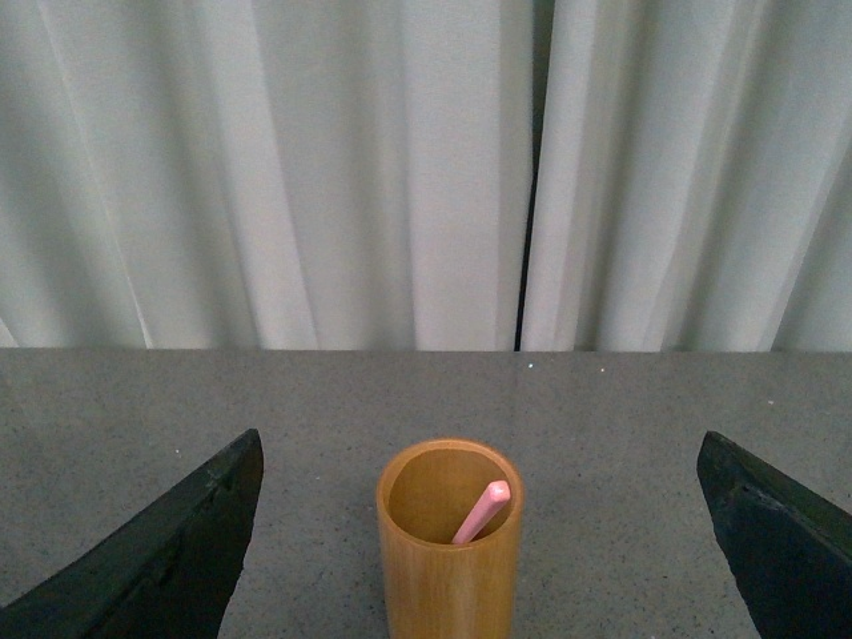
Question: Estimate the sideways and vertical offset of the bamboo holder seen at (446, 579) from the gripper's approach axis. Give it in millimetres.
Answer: To center the bamboo holder seen at (446, 579) on the tool axis, the gripper moves 2 millimetres right and 171 millimetres down.

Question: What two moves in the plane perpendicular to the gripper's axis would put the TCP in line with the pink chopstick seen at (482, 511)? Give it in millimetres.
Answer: It's 14 millimetres right and 97 millimetres down in the gripper's frame.

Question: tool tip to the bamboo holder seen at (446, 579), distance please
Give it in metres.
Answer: That's about 0.193 metres.

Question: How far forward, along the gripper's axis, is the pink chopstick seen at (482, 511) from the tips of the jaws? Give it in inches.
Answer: Looks like 2.7 inches.

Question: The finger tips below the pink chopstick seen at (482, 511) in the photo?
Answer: No.

